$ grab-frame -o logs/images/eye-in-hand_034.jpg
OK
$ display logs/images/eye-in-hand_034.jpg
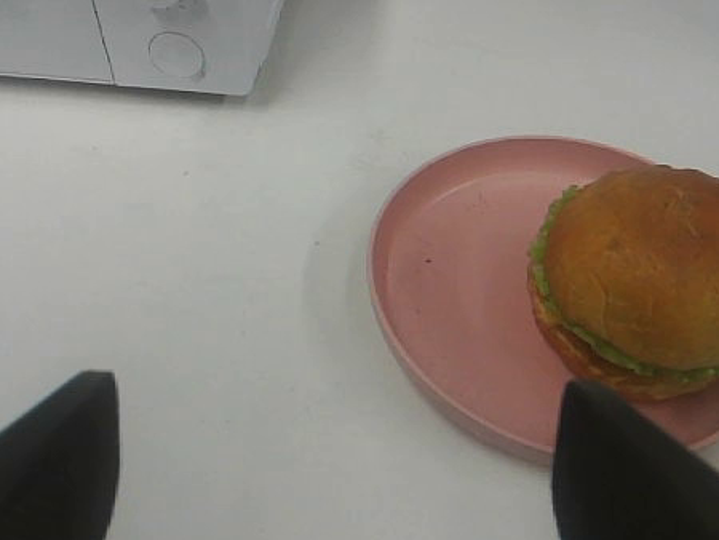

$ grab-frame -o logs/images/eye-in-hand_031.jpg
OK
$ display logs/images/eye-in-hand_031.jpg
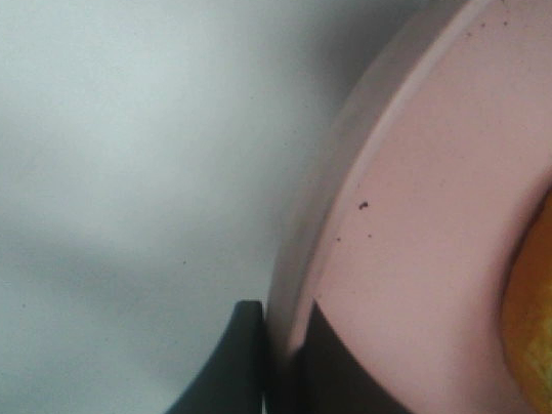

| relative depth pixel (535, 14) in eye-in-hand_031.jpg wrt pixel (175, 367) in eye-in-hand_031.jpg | -99 mm |
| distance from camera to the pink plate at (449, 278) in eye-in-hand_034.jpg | 440 mm |
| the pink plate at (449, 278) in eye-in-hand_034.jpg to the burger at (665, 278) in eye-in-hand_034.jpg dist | 127 mm |
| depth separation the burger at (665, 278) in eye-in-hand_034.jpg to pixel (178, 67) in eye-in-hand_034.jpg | 167 mm |
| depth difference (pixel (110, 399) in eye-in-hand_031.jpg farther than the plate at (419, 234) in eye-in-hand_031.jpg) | 74 mm |
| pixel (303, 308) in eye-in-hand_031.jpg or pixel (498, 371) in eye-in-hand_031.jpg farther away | Pixel (498, 371) in eye-in-hand_031.jpg |
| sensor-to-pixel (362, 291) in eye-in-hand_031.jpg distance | 122 mm |
